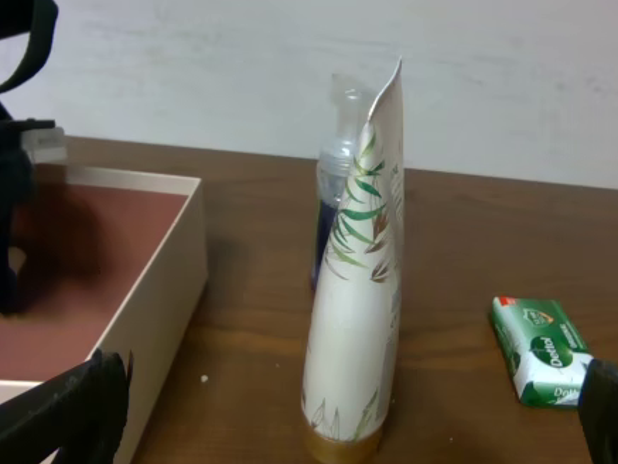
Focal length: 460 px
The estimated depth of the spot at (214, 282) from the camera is 39 centimeters.
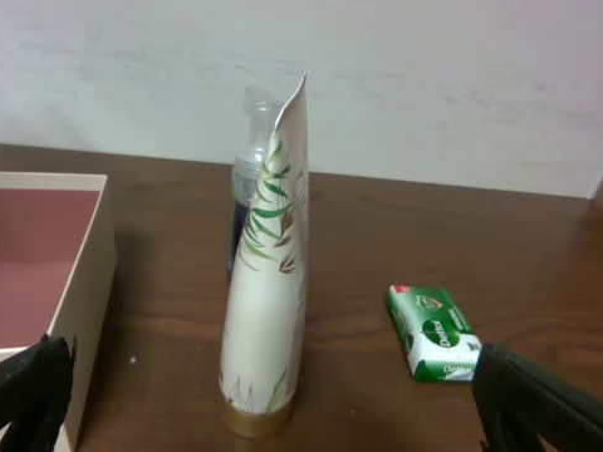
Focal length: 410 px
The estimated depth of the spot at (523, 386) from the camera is 8 centimeters.
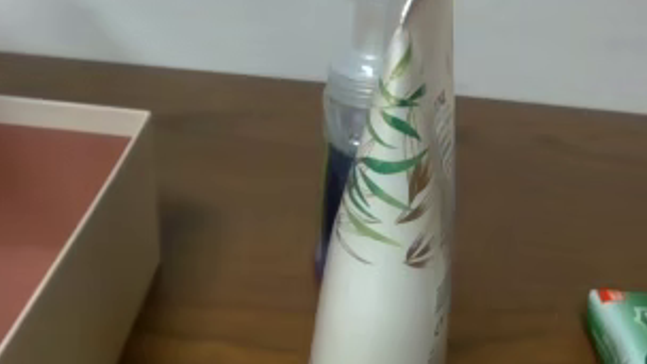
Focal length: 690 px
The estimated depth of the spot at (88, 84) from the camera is 59 centimeters.
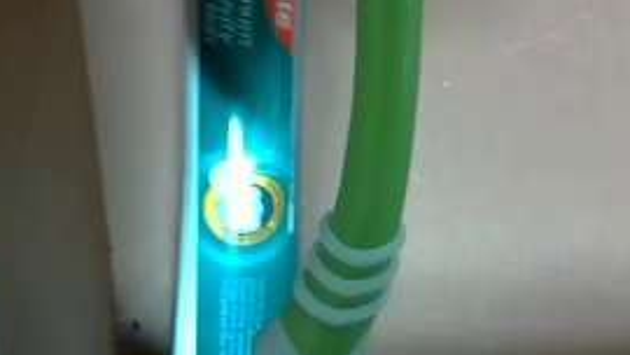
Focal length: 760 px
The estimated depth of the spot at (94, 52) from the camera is 14 centimeters.
